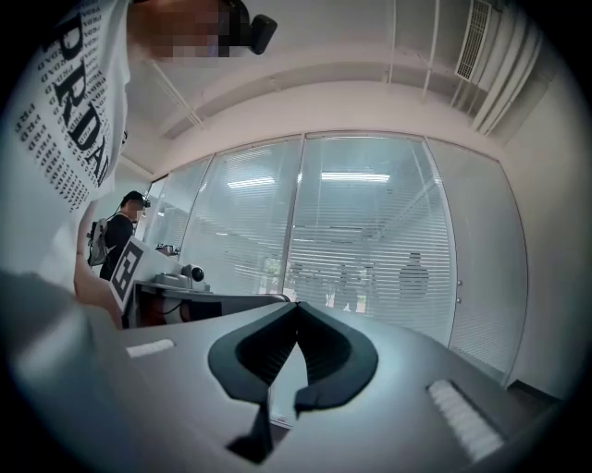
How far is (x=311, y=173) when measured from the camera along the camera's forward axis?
904mm

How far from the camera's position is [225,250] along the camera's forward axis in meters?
0.90

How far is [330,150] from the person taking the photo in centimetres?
92.4

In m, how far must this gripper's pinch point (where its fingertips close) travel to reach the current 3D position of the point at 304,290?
0.68

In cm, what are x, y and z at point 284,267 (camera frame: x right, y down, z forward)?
(-7.2, 18.5, 78.5)

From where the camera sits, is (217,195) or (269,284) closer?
(269,284)

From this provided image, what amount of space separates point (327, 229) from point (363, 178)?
422 millimetres

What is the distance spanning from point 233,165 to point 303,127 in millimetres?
701

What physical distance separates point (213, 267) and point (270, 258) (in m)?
0.46

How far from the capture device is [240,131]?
1215 millimetres

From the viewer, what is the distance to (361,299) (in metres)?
0.66

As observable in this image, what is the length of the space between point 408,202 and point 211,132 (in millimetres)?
2208

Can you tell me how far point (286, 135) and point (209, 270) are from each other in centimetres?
124.4

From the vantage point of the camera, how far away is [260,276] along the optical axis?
0.80m

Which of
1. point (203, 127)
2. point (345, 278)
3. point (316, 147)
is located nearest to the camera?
point (345, 278)

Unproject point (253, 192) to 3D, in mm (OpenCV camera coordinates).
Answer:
(-314, -311, 969)

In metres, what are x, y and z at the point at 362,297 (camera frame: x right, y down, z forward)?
(0.344, 0.333, 0.665)

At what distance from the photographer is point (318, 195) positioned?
0.85 metres

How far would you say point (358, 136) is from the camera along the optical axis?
904mm

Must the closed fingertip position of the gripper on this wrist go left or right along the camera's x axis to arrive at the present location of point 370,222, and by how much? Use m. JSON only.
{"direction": "right", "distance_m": 0.430}

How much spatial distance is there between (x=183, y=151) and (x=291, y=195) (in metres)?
1.88

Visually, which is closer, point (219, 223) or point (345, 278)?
point (345, 278)

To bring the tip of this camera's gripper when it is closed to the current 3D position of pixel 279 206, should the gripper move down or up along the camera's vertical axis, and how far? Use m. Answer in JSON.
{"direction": "up", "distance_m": 0.240}

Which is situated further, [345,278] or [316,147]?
[316,147]

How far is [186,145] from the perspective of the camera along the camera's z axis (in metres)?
1.50

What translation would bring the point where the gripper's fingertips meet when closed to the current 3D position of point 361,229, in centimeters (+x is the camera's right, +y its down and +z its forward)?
(37.1, -8.5, 64.6)

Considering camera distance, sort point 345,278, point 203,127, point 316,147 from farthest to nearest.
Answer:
point 203,127
point 316,147
point 345,278
